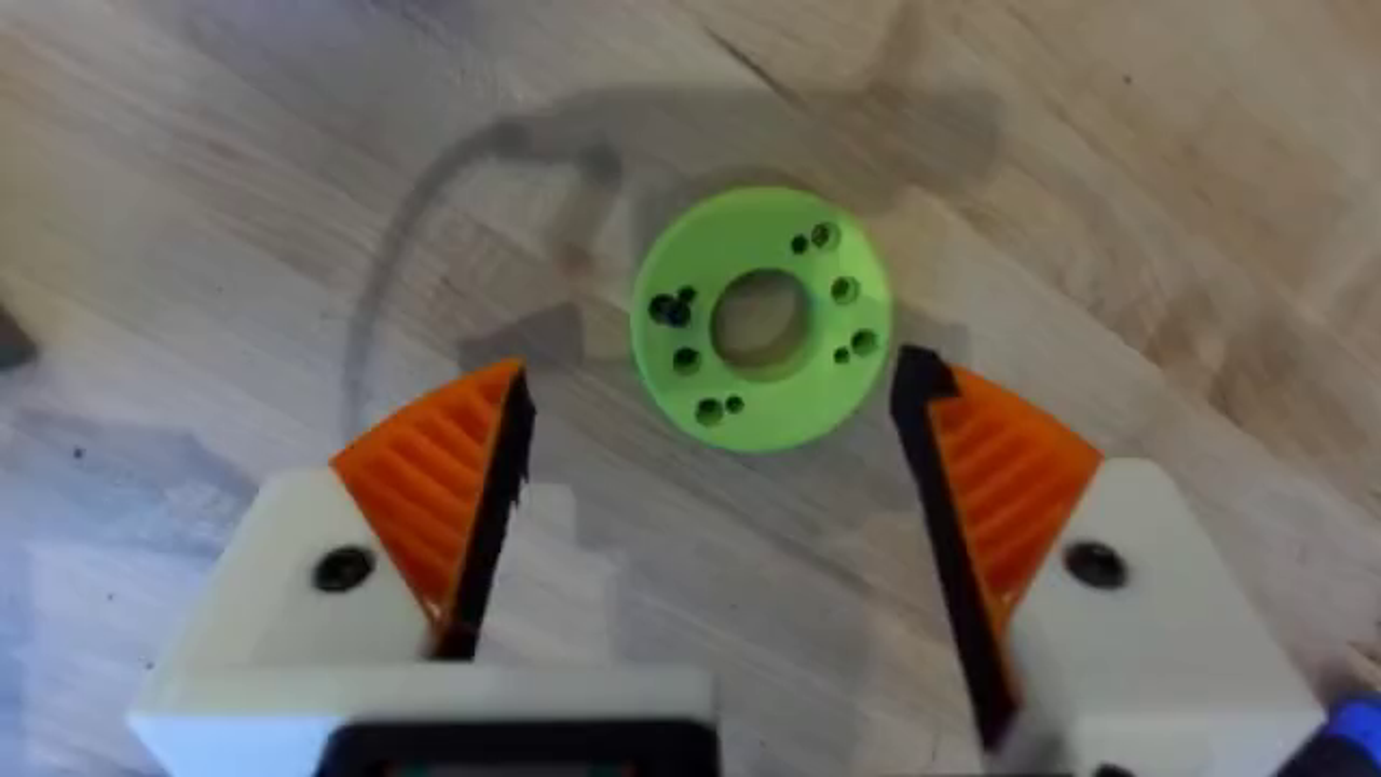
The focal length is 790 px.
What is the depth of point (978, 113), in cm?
27.5
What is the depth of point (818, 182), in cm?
27.3
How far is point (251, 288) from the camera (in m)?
0.259
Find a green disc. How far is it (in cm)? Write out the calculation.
Position in the image: (745, 402)
Endpoints: (760, 188), (760, 450)
Size in the image = 450 - 188 = 262 px
Real size ≈ 8.7 cm
Depth = focal length · real size / size in the image = 790 · 8.7 / 262 = 26.2 cm
